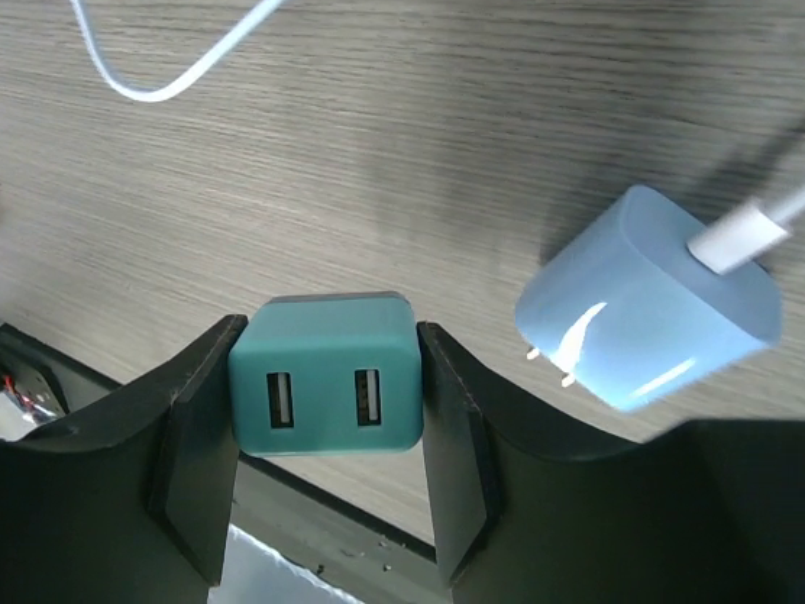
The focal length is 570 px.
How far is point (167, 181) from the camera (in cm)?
24.0
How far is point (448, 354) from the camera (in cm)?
11.0
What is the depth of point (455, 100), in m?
0.151
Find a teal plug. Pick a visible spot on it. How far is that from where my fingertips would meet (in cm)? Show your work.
Where the fingertips would meet: pixel (333, 324), depth ≈ 14.9 cm
Teal plug: pixel (323, 365), depth ≈ 11.2 cm
Forward = object depth - fingertip depth = 11.2 - 14.9 = -3.7 cm
Right of the fingertips ≈ -0.1 cm
Down from the fingertips ≈ 0.4 cm
Distance = √(forward² + right² + down²) = √((-3.7)² + (-0.1)² + 0.4²) = 3.7 cm
